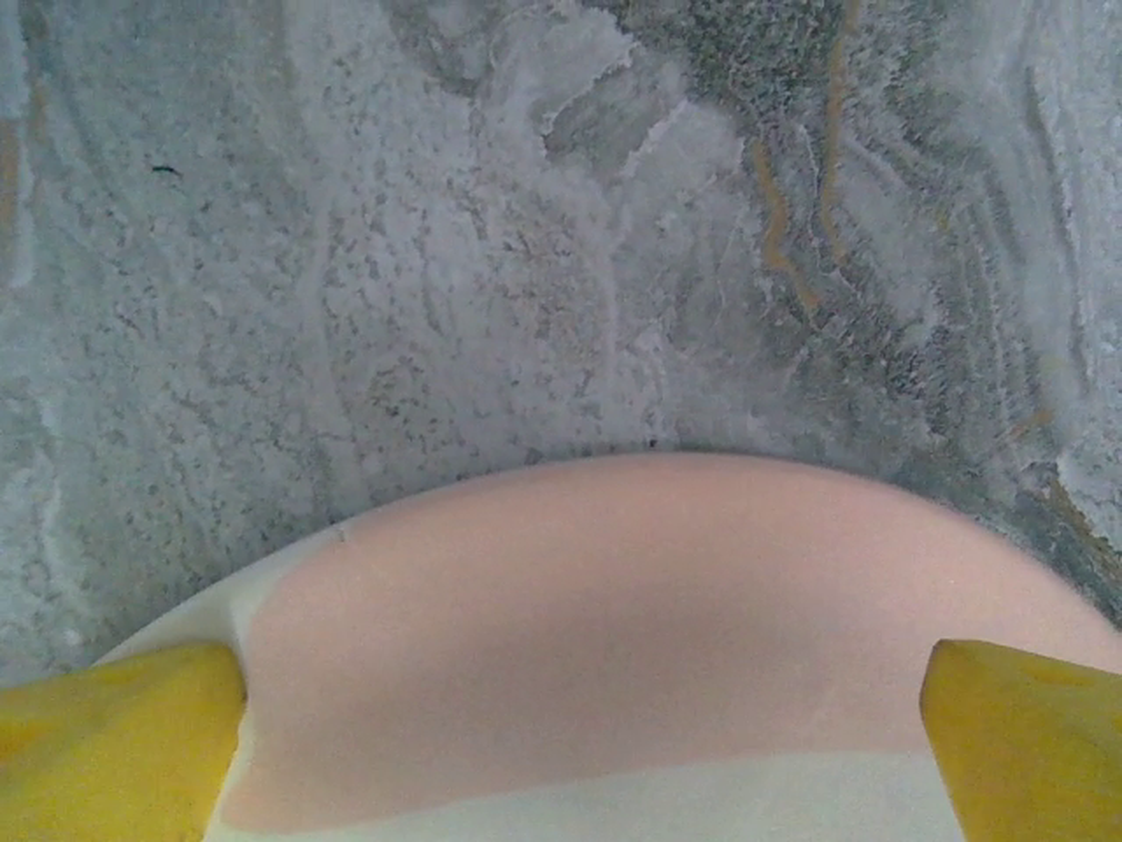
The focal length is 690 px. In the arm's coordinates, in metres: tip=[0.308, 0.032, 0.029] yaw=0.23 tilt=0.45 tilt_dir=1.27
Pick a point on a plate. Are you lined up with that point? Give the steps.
Plate: pixel (621, 648)
Spot straight below the gripper: (559, 646)
Error right in the image ~ 0.010 m
Error up in the image ~ -0.002 m
Image right, in the arm's axes = (cos(yaw), sin(yaw)) = (cos(0.23), sin(0.23)) = (0.974, 0.228)
Image up, in the arm's axes = (-sin(yaw), cos(yaw)) = (-0.228, 0.974)
Move = error right * image right + error up * image up = 0.010 * (0.974, 0.228) + (-0.002) * (-0.228, 0.974) = (0.010, 0.000) m
Target = tip + move = (0.308, 0.032) + (0.010, 0.000) = (0.318, 0.032) m
Length of the move = sqrt(0.010**2 + 0.000**2) = 0.010 m
Lined up (within 0.02 m)? 0.010 < 0.02, so yes
